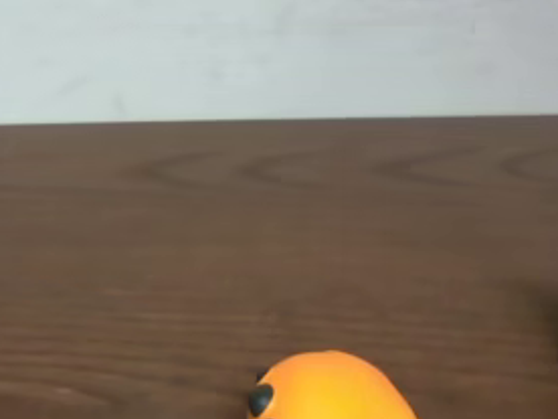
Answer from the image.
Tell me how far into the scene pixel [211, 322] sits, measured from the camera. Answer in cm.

Pixel [211, 322] is at a depth of 36.9 cm.

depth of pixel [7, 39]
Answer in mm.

Along the camera's viewing axis, pixel [7, 39] is 543 mm out.

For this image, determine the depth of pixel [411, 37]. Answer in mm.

Pixel [411, 37] is at a depth of 598 mm.

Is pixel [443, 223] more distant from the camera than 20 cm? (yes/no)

yes

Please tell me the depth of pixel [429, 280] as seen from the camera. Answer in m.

Pixel [429, 280] has a depth from the camera of 0.421 m.

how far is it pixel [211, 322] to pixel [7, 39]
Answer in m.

Pixel [7, 39] lies at a distance from pixel [211, 322] of about 0.336 m.

